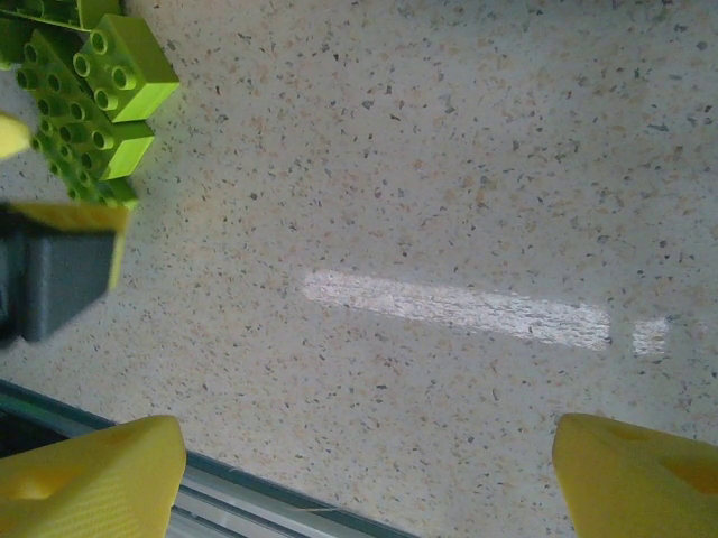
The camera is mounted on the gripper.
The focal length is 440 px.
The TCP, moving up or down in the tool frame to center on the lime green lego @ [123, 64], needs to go 70 mm up.
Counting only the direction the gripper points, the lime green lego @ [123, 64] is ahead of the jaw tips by 135 mm.
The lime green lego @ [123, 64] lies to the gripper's left.
